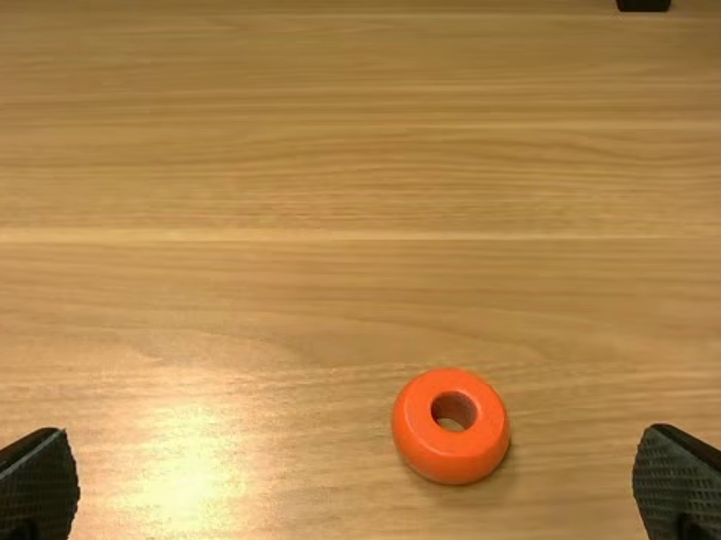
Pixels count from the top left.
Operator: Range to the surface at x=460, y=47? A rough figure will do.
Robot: Roughly 47 cm from the viewpoint.
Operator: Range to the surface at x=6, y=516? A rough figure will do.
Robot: Roughly 7 cm from the viewpoint.
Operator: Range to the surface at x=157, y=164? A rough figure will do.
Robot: Roughly 35 cm from the viewpoint.
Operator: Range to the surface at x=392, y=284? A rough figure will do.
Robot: Roughly 29 cm from the viewpoint.
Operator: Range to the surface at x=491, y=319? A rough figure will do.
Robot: Roughly 27 cm from the viewpoint.
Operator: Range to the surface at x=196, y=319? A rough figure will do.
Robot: Roughly 27 cm from the viewpoint.
